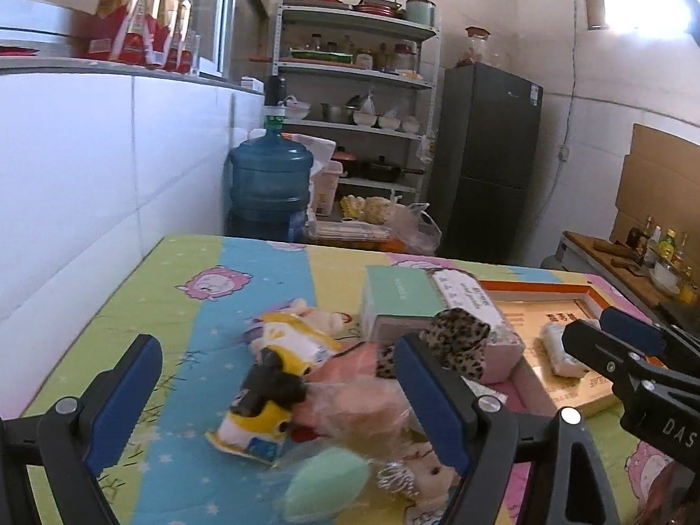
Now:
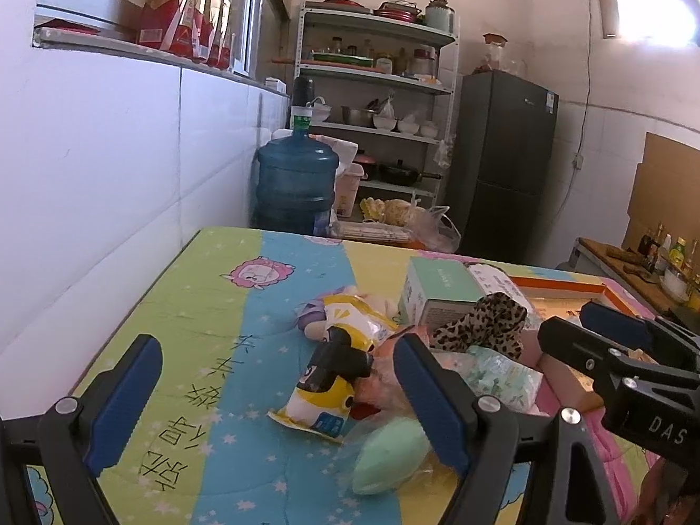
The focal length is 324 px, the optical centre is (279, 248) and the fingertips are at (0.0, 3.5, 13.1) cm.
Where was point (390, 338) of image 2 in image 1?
[334, 358]
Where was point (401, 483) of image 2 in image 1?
[332, 515]
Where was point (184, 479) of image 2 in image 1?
[121, 496]
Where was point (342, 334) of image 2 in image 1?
[273, 356]
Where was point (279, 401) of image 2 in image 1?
[217, 422]
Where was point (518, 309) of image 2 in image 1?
[479, 326]
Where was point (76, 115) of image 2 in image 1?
[14, 137]
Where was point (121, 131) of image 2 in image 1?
[66, 147]
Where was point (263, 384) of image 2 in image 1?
[204, 402]
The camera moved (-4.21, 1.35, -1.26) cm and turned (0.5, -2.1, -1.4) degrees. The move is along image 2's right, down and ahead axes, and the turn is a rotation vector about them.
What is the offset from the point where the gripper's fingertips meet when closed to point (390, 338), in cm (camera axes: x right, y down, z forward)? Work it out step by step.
Same point in image 1: (334, 358)
Lens distortion: too large to triangulate
Estimated depth ≈ 22.6 cm
Right of the camera ≈ 8.3 cm
Down from the camera ≈ 6.8 cm
From the fingertips = (right, down, depth) − fingertips = (8.3, 6.8, 22.6) − (0.0, 3.5, 13.1) = (8.3, 3.3, 9.5) cm
Between the fingers? no
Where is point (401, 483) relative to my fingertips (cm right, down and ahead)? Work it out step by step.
Same point in image 1: (332, 515)
Lens distortion: too large to triangulate
Estimated depth ≈ 15.0 cm
Right of the camera ≈ 7.6 cm
Down from the camera ≈ 14.5 cm
From the fingertips = (right, down, depth) − fingertips = (7.6, 14.5, 15.0) − (0.0, 3.5, 13.1) = (7.6, 11.0, 1.9) cm
Between the fingers? no
